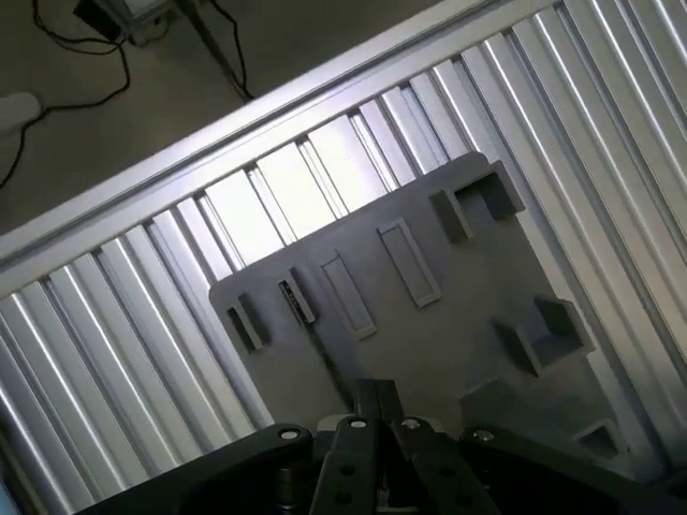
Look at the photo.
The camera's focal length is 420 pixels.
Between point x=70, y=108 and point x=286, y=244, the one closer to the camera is point x=286, y=244.
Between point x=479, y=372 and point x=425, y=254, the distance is 9 cm.
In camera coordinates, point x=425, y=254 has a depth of 28 cm.
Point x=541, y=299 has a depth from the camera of 27 cm.
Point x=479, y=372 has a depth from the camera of 28 cm.
